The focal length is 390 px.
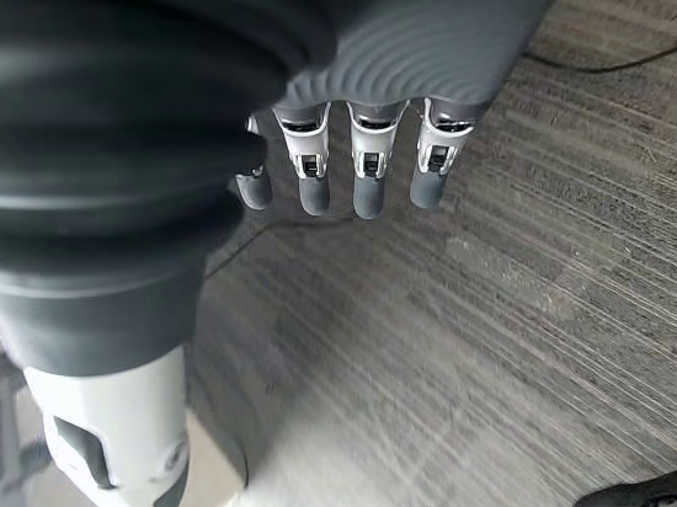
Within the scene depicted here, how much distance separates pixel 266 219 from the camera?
37.06 inches

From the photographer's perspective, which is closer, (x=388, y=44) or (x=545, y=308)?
(x=388, y=44)

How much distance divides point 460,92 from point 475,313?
2.124ft

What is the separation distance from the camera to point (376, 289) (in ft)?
2.619

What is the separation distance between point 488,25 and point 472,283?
0.657 m

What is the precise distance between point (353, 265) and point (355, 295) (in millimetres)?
67

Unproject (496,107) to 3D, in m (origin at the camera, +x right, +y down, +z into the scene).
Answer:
(0.260, -0.240, 0.646)

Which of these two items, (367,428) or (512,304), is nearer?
(512,304)

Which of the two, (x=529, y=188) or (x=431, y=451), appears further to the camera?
(x=431, y=451)

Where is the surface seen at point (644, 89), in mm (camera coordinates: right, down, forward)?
(423, -227, 543)

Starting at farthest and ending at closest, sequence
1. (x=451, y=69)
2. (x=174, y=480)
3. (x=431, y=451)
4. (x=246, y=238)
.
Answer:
(x=246, y=238) → (x=431, y=451) → (x=451, y=69) → (x=174, y=480)

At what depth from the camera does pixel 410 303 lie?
2.494ft

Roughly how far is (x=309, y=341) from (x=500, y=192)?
521 millimetres

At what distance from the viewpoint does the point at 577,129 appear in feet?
1.935

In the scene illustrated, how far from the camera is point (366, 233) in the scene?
0.800 meters

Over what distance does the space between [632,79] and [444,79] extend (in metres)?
0.629

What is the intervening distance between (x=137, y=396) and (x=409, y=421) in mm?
808

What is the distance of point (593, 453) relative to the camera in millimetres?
611

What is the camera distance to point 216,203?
0.206 ft

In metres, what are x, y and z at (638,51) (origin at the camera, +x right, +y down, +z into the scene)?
(0.414, -0.280, 0.542)

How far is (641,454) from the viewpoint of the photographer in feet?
1.888

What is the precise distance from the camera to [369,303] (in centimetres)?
81.0

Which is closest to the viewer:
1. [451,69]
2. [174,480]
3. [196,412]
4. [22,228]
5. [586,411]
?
[22,228]
